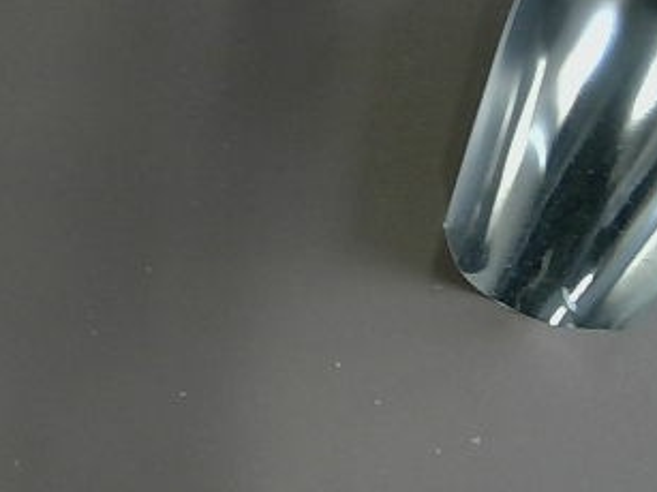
The estimated depth of the spot at 18,486 from the camera is 33.8 centimeters.
From the look of it, the spot at 444,304 is 33.7 centimeters from the camera.
From the viewpoint of this photo, the spot at 561,204 is 31.6 centimeters away.
The spot at 225,176 sits 33.6 centimeters from the camera.
Along the camera's viewing axis, the spot at 22,240 is 33.7 centimeters out.
Along the camera's viewing axis, the spot at 112,321 is 33.7 centimeters out.
Measured point to point, the spot at 18,486 and the spot at 112,321 are 6.5 centimeters apart.
